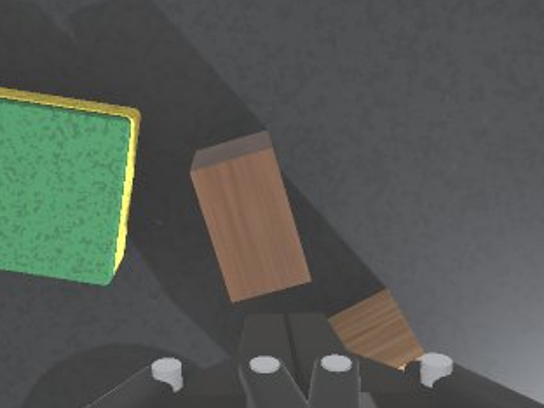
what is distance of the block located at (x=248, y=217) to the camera Its depth is about 22.3 centimetres.
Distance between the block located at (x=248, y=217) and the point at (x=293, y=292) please ~5.9 centimetres
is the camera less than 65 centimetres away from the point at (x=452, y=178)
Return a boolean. true
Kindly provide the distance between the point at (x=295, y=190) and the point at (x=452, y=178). It's about 5.9 centimetres.
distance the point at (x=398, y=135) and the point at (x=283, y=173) Approximately 4.5 centimetres.
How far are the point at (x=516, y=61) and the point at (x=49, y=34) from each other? Estimated: 17.1 centimetres.
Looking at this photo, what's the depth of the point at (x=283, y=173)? About 25.8 centimetres from the camera.
